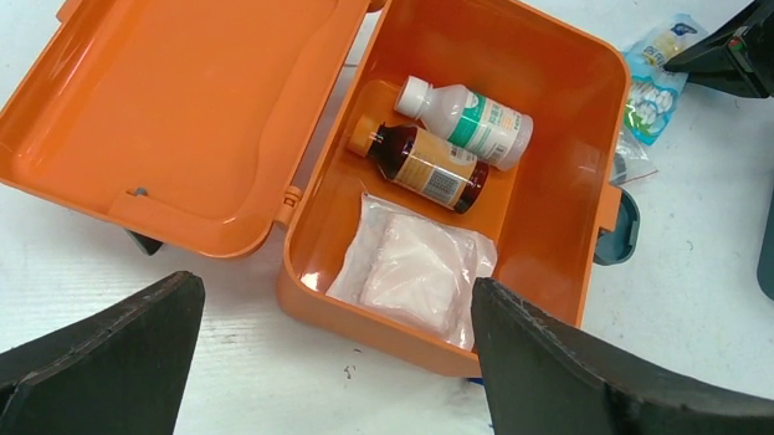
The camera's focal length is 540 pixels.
Sliding the white packet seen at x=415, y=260 over to the white bottle seen at x=462, y=117 would move it in the image in this vertical direction: up.
Keeping the gripper fixed, to line up with it the white packet would have to be pushed in this view to the left.
The move from the white bottle seen at x=462, y=117 to the medicine kit seen at x=152, y=129 in camera left/right, up/down and forward/back is 7.6 inches to the left, 1.0 inches down and 3.5 inches back.
To line up with the brown bottle seen at x=426, y=164, the gripper should sidestep right.
